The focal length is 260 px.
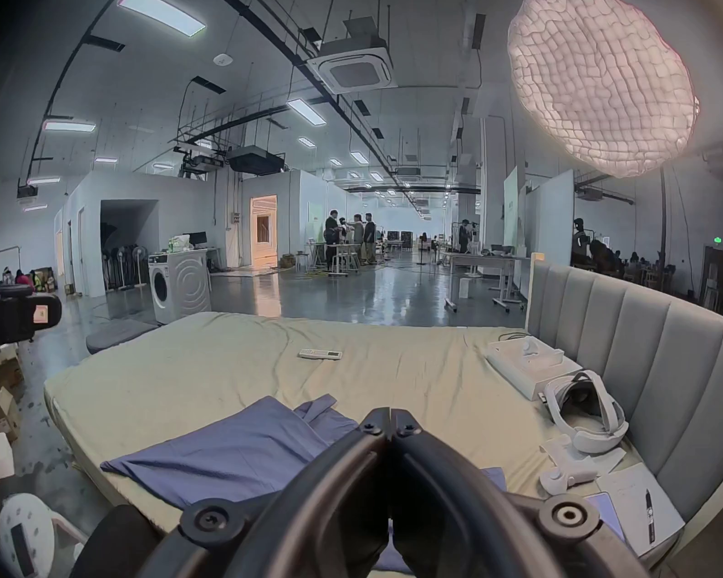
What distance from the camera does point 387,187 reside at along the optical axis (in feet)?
22.703

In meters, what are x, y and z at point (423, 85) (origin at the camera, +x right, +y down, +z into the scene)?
(1.411, -5.172, 5.142)

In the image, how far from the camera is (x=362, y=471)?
67 mm

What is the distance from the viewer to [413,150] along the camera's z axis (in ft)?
22.587

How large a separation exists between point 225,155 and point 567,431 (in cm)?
824.3

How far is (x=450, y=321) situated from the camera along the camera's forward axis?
109.63 inches

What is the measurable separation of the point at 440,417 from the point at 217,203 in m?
8.469

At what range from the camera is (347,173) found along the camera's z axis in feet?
24.020

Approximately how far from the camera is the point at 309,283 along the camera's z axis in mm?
5171

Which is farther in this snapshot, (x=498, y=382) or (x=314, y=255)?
(x=314, y=255)

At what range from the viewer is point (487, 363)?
80.6 centimetres

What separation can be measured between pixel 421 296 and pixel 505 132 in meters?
4.704

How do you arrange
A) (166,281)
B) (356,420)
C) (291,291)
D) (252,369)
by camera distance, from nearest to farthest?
(356,420) < (252,369) < (166,281) < (291,291)

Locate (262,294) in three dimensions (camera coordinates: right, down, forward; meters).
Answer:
(-1.738, 0.085, 4.338)

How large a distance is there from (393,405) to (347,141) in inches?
308.16

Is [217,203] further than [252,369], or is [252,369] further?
[217,203]

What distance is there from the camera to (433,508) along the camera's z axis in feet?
0.184

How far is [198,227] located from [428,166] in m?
6.997

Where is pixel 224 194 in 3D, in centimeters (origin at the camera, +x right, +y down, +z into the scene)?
(-419.4, -287.1, 691.6)

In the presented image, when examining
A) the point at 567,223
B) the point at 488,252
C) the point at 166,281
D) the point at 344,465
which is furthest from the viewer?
the point at 488,252

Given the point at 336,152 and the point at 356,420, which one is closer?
the point at 356,420

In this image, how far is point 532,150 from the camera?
484.9 cm

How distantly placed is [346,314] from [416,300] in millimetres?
1164
